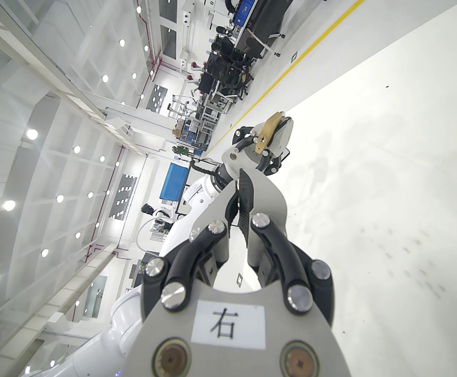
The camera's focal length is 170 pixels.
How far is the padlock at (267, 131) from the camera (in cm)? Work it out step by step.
Actual size ≈ 5.5 cm
Edges: (256, 152), (278, 112)
Size in the image = √((278 − 256)² + (152 − 112)²) = 46 px
Depth = focal length × actual size ÷ size in the image = 170 × 5.5 ÷ 46 = 20.3 cm
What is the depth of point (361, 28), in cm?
124.8
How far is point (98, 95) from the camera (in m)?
3.776
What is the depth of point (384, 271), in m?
0.224
